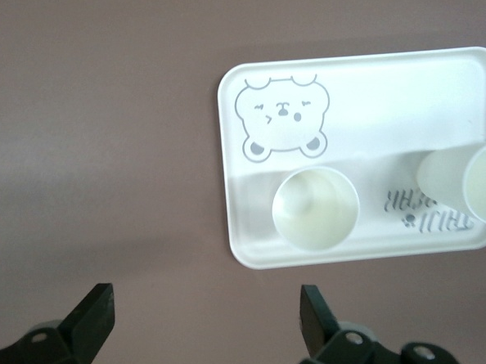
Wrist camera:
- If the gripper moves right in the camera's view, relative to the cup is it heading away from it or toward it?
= toward it
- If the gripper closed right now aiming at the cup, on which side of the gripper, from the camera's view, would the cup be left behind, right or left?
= right
